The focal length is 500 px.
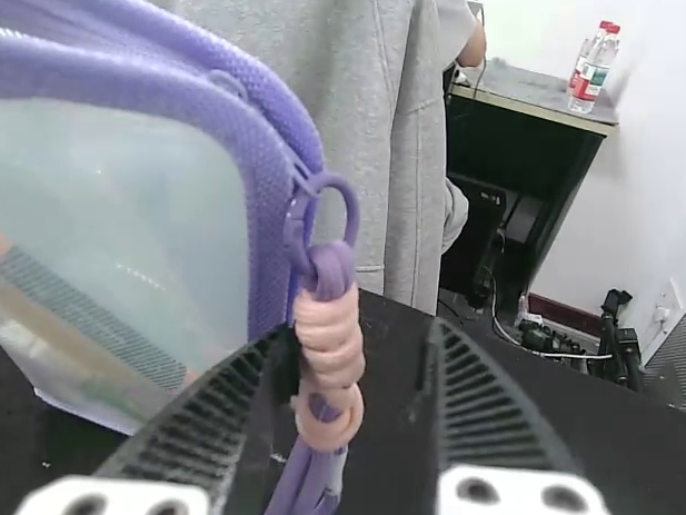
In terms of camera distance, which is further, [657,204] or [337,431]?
[657,204]

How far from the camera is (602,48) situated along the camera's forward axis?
4.453 ft

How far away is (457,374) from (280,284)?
0.049 meters

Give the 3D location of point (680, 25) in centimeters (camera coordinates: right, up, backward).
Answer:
(89.2, 61.4, -132.6)

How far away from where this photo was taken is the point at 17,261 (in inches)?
6.02

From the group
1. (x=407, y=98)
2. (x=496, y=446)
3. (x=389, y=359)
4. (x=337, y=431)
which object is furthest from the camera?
(x=407, y=98)

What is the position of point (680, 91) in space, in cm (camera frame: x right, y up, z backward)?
(90.8, 44.5, -135.8)

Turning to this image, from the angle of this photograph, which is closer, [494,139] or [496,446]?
[496,446]

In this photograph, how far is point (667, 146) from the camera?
4.641 ft

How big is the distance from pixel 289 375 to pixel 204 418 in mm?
28

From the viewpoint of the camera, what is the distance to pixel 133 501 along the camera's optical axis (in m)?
0.073

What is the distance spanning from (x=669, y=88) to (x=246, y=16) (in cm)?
136.6

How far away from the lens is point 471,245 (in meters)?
1.493

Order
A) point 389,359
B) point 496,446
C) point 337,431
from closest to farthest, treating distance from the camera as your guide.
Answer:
point 496,446 → point 337,431 → point 389,359

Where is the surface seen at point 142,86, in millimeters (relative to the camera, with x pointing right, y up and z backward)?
(-46, 39, -115)

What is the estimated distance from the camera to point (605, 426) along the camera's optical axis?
309mm

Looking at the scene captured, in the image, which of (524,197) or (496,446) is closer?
(496,446)

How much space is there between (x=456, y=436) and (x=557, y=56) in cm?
173.2

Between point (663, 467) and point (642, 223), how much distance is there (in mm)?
1441

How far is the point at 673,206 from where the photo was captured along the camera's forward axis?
144.1 centimetres

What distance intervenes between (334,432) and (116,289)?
0.083 meters

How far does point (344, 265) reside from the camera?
0.111m

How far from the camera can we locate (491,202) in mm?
1439
